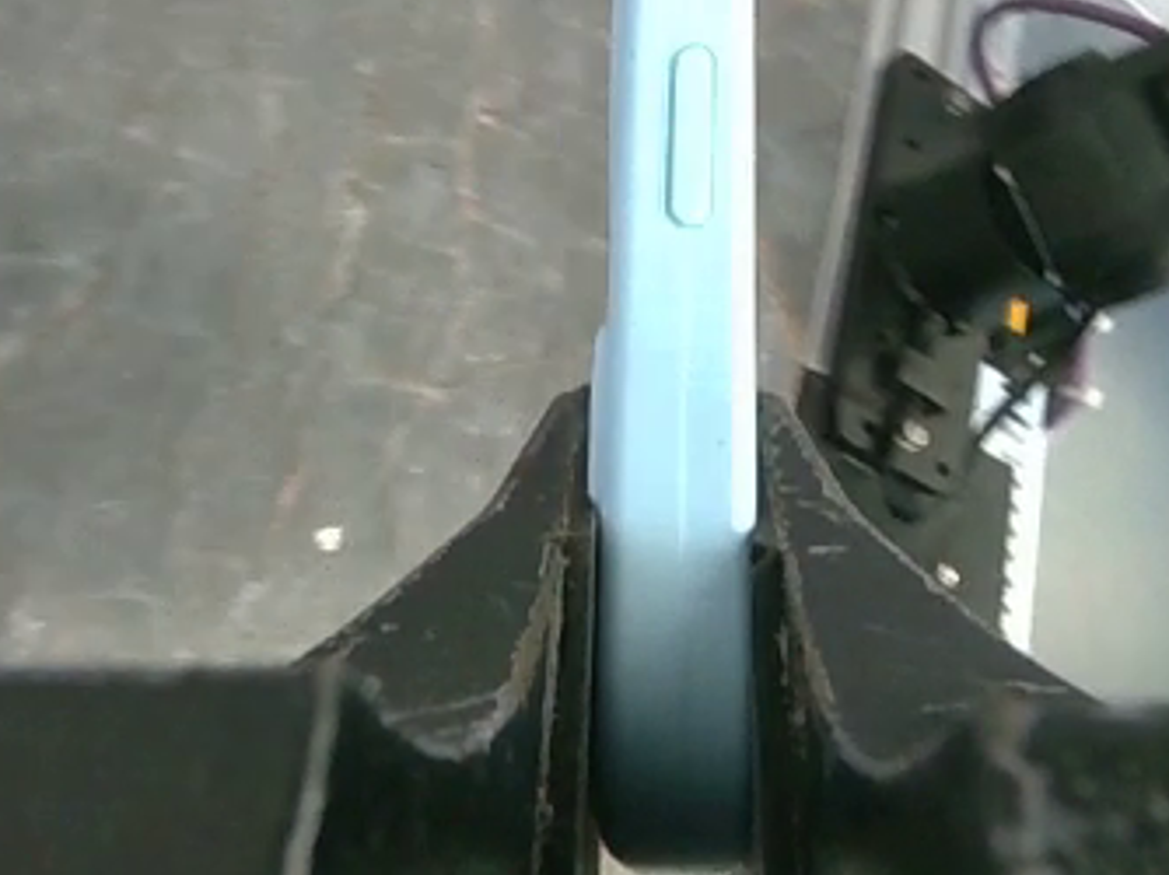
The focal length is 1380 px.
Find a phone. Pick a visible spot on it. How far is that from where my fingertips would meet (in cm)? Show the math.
Where the fingertips would meet: at (680, 414), depth ≈ 14.9 cm
Phone: at (670, 386), depth ≈ 10.6 cm
Ahead = object depth - fingertip depth = 10.6 - 14.9 = -4.3 cm
Right of the fingertips ≈ 0.0 cm
Down from the fingertips ≈ -0.7 cm
Distance = sqrt(ahead^2 + right^2 + down^2) = sqrt((-4.3)^2 + 0.0^2 + (-0.7)^2) = 4.4 cm
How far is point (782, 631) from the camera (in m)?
0.089
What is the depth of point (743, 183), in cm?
11.5
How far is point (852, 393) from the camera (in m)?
0.523
